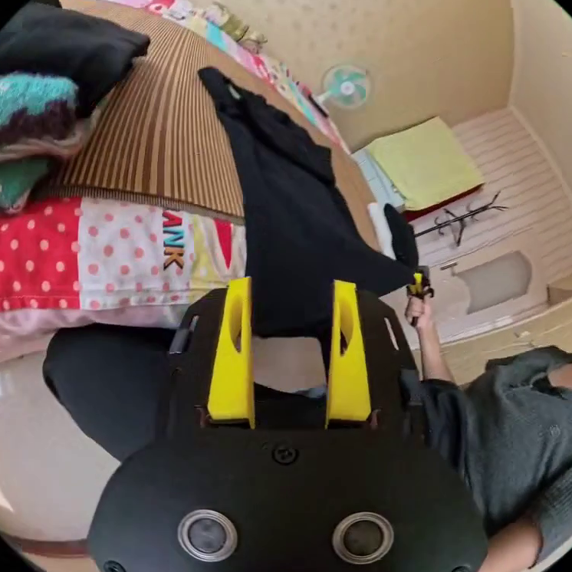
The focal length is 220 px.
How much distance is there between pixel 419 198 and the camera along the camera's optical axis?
2.091 metres

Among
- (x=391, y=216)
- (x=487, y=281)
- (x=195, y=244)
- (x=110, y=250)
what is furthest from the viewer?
(x=487, y=281)

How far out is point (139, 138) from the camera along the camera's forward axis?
0.259 metres

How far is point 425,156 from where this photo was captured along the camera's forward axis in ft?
6.508

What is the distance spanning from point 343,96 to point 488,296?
264.3cm

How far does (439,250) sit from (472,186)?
0.880 meters

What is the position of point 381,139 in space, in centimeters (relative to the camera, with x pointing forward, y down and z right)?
(223.1, -188.2, 120.4)

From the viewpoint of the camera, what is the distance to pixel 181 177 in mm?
305

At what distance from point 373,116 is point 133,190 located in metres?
2.759

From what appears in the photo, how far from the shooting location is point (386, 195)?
2284mm

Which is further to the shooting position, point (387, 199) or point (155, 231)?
point (387, 199)

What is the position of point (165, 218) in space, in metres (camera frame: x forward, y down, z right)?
(0.271, -0.095, -0.171)

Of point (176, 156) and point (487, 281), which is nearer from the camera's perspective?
point (176, 156)

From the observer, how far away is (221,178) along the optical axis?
1.226ft

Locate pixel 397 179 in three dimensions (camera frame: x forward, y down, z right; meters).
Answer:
(2.193, -1.279, 1.322)

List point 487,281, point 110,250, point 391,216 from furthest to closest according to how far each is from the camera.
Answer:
point 487,281
point 391,216
point 110,250

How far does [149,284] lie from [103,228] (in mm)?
92

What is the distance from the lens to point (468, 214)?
6.223ft

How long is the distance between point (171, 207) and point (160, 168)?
7.5 centimetres

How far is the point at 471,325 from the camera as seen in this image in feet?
6.649

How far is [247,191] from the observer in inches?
16.04

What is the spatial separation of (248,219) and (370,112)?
256.1cm

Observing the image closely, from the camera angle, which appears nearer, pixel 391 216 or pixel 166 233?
pixel 166 233
